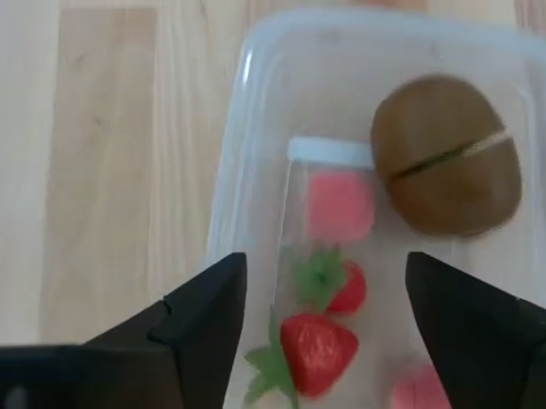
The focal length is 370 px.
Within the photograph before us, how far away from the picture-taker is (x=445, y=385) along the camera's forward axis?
0.082 meters

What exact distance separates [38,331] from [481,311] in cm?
17.8

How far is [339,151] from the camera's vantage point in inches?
6.91

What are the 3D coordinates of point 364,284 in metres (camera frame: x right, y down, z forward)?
(0.040, 0.035, 0.156)

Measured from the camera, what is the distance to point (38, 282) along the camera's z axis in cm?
17.1

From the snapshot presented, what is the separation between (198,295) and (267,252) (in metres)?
0.093

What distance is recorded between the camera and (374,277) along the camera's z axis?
0.165 meters

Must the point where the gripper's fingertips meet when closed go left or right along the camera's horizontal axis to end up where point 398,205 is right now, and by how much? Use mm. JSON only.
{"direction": "right", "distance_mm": 33}

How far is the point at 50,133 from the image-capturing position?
0.183m

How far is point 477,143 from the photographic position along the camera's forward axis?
13.2 centimetres

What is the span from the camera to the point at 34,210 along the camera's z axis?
177mm

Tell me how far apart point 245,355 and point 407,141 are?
4.42 inches

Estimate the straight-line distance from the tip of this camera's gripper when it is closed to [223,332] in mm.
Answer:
39

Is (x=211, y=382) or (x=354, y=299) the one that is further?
(x=354, y=299)

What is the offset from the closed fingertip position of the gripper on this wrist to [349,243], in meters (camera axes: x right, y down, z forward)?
(0.018, -0.002, 0.060)

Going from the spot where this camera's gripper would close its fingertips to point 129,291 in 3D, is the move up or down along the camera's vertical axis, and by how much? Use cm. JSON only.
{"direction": "down", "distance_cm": 1.9}

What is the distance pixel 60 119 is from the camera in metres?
0.184

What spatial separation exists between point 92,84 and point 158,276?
0.100 m

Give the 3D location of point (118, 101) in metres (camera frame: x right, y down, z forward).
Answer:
(-0.075, -0.050, 0.184)

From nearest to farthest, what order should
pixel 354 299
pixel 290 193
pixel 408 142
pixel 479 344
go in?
pixel 479 344
pixel 408 142
pixel 354 299
pixel 290 193

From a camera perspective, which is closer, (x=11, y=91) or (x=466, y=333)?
(x=466, y=333)

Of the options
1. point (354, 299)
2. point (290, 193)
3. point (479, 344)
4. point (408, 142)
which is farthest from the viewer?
point (290, 193)

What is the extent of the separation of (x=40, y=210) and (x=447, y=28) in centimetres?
21.9

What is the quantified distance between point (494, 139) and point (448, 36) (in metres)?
0.080

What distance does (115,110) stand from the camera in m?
0.184

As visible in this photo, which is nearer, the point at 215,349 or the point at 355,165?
the point at 215,349

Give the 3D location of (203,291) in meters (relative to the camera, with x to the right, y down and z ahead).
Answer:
(-0.015, 0.019, 0.080)
